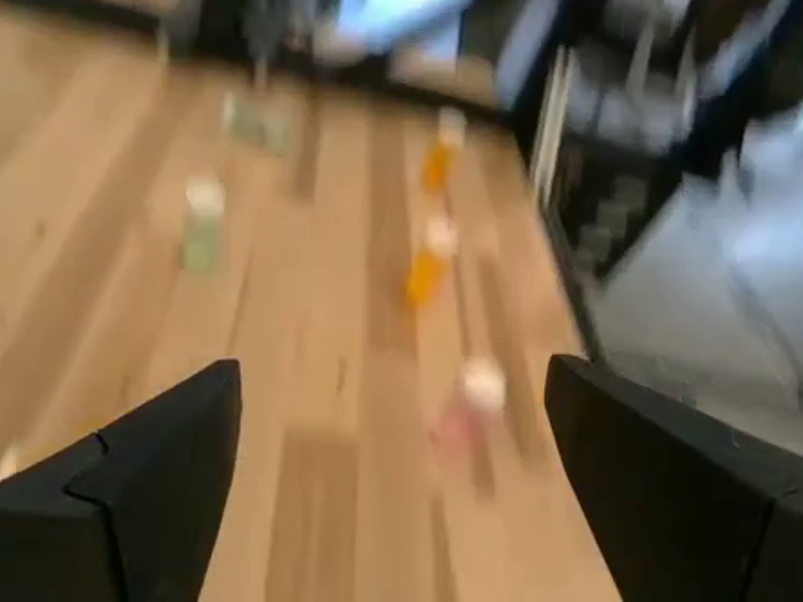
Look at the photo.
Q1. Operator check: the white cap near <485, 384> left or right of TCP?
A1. Right.

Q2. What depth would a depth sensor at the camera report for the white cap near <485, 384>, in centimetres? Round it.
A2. ~34 cm.

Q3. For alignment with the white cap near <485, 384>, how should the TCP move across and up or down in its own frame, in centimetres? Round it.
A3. 7 cm right, then 12 cm down.

